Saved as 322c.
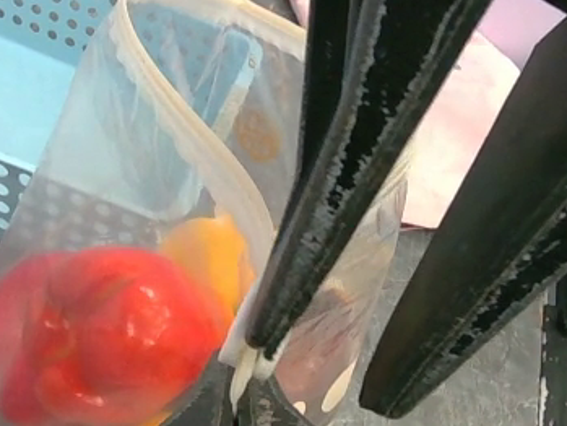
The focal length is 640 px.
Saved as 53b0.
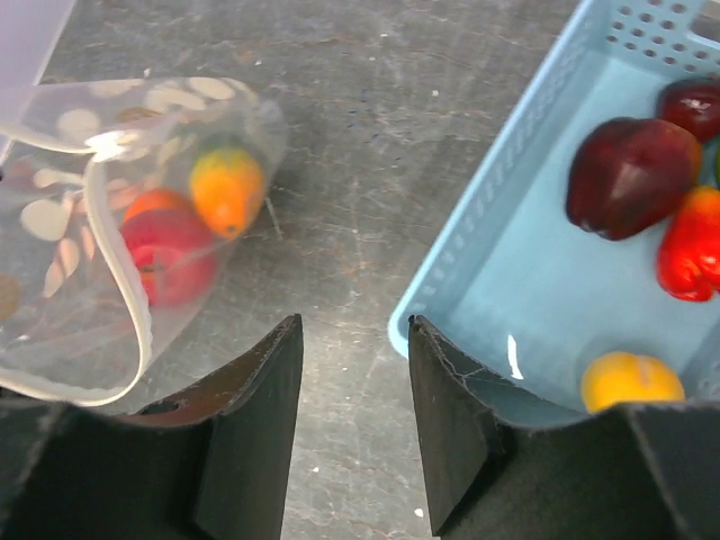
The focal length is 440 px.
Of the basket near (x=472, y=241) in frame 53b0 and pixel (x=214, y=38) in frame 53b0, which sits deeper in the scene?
The more distant is pixel (x=214, y=38) in frame 53b0.
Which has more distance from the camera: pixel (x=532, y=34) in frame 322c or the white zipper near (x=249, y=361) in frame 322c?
It's pixel (x=532, y=34) in frame 322c.
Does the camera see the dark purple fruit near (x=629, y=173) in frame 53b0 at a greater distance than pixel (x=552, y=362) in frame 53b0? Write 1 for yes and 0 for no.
0
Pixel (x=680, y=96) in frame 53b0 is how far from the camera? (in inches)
I'd say 11.9 inches.
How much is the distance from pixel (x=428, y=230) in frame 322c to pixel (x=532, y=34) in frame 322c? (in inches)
Looks like 14.9 inches.
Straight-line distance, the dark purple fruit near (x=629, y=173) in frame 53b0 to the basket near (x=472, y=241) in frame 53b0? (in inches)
Roughly 4.6 inches.
